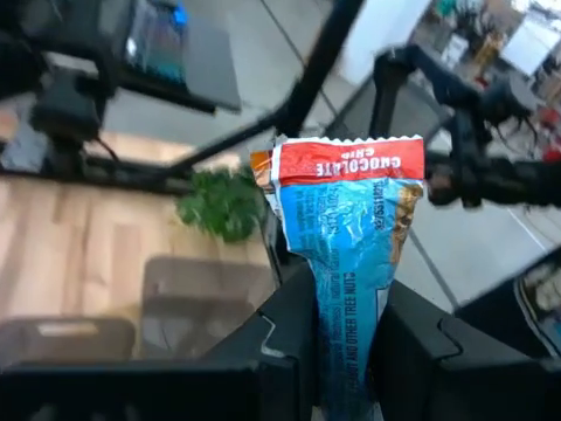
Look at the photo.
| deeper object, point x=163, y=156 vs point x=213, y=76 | Point x=213, y=76 |
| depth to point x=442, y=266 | 94.9 in |
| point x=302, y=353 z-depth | 2.5 in |
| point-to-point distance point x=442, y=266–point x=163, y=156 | 83.4 in |
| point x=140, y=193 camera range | 28.7 in |
